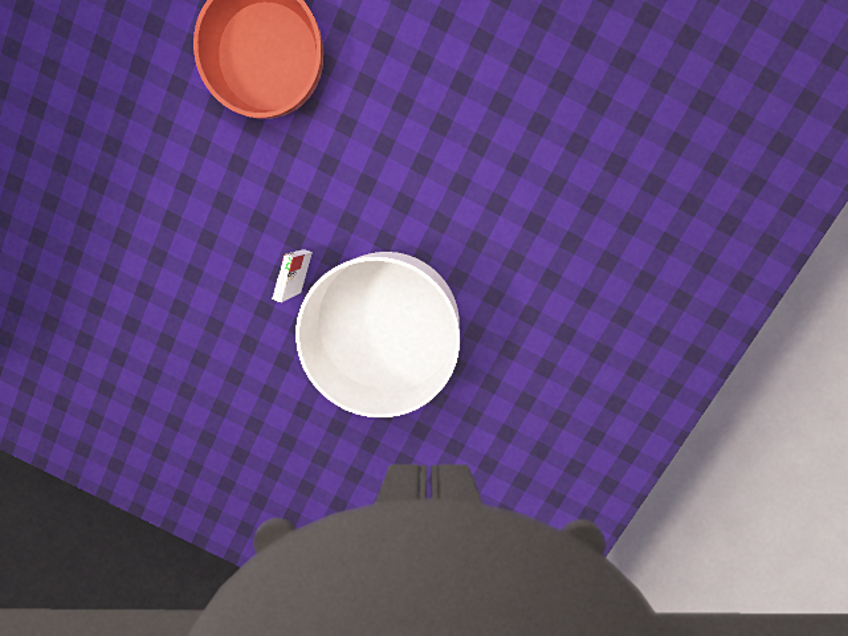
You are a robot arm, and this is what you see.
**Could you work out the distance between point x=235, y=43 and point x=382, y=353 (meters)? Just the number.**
0.320

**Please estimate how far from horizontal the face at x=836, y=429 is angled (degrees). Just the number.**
90

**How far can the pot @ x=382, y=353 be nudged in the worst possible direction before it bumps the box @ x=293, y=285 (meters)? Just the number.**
0.020

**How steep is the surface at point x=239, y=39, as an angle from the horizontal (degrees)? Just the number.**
0

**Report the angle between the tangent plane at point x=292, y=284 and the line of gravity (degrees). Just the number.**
1

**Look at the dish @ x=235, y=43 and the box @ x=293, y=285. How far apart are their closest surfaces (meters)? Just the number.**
0.120

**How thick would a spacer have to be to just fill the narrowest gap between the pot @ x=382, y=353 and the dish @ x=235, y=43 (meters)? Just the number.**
0.142

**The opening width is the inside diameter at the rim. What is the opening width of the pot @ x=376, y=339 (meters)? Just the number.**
0.139

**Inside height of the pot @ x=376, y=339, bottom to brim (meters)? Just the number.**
0.063

